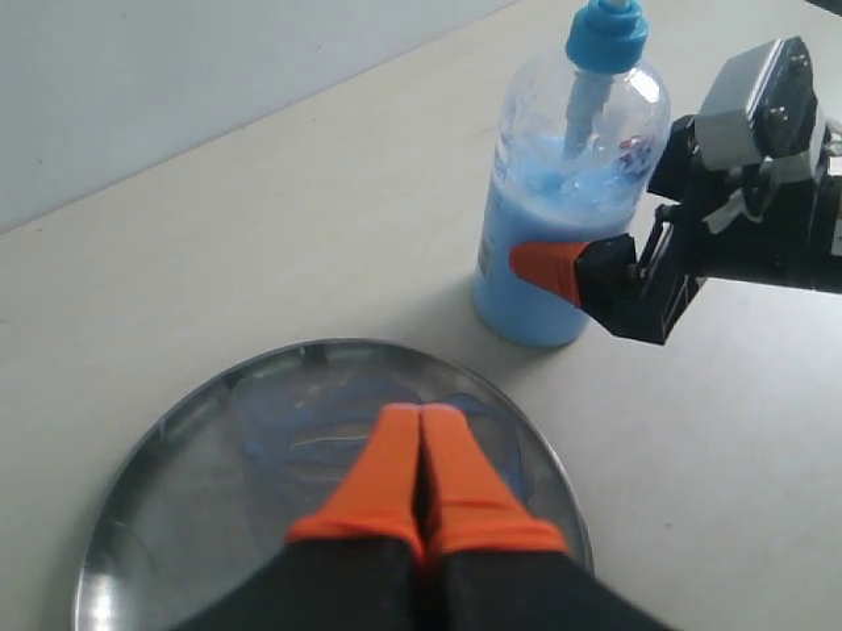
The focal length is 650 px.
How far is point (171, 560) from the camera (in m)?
0.346
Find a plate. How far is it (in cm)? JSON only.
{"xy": [146, 514], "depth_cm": 35.9}
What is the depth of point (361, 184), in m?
0.536
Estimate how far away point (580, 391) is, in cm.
41.8
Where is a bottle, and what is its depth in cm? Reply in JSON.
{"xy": [546, 224], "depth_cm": 33.8}
